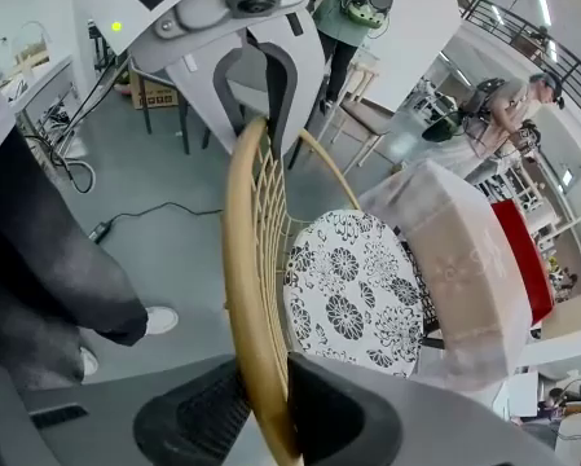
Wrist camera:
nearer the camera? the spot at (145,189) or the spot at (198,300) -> the spot at (198,300)
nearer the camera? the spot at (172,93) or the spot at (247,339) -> the spot at (247,339)
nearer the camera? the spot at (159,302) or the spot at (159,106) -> the spot at (159,302)
